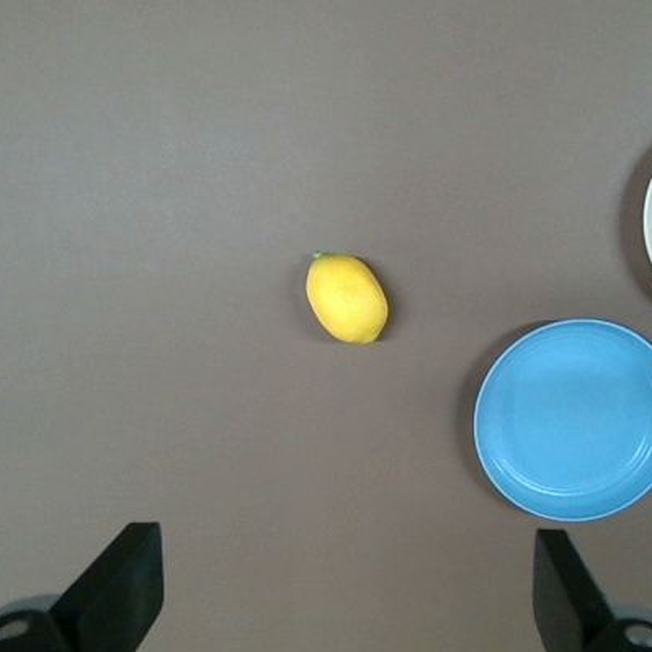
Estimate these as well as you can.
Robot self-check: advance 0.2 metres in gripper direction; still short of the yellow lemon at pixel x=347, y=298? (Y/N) Y
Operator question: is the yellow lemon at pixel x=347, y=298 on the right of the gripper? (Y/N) N
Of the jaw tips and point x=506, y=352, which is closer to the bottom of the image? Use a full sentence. The jaw tips are closer to the bottom edge than point x=506, y=352.
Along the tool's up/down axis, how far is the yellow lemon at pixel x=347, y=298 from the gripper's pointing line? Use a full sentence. In the gripper's frame, the yellow lemon at pixel x=347, y=298 sits relative to its pointing line, up or down, at 0.048 metres up.
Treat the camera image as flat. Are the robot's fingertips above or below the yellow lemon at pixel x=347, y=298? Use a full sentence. The robot's fingertips appear below the yellow lemon at pixel x=347, y=298 in the camera image.
